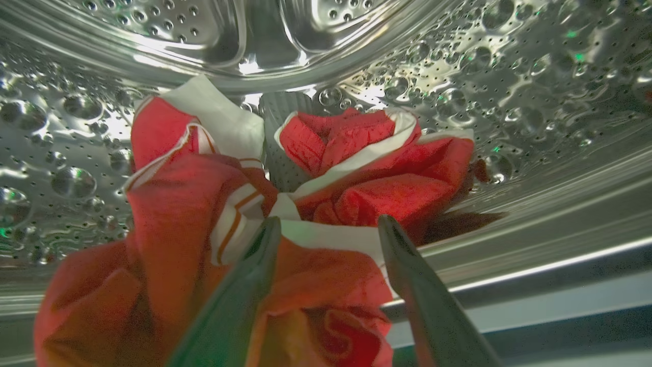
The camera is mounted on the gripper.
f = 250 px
Question: Is the gap between the camera and the spot at x=429, y=141 smaller than 10 centimeters? Answer in JSON.
Answer: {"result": false}

